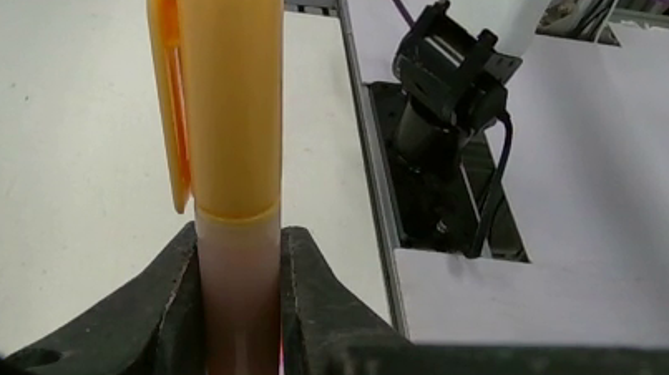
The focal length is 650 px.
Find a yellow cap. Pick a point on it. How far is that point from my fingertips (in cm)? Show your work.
Where the fingertips would meet: at (248, 240), depth ≈ 14.9 cm
Yellow cap: at (214, 10), depth ≈ 8.6 cm
Forward = object depth - fingertip depth = 8.6 - 14.9 = -6.3 cm
Right of the fingertips ≈ -0.2 cm
Down from the fingertips ≈ -3.7 cm
Straight-line distance = √(forward² + right² + down²) = √((-6.3)² + (-0.2)² + (-3.7)²) = 7.3 cm
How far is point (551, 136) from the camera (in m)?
0.67
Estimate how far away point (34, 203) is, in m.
0.49
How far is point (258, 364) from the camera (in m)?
0.12
